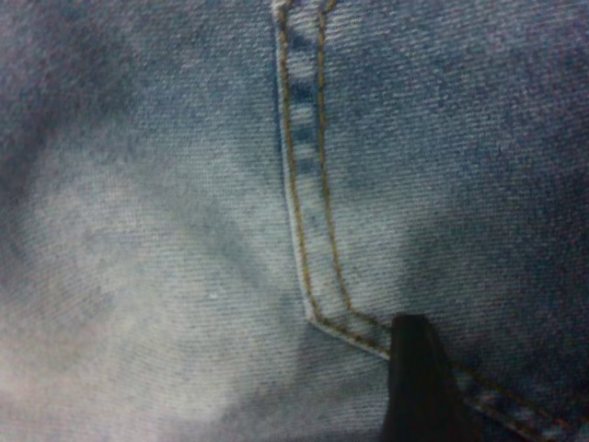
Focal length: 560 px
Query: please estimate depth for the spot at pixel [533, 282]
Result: 122 mm
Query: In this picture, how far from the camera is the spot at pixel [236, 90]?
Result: 131 mm
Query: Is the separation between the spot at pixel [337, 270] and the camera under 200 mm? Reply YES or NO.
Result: YES
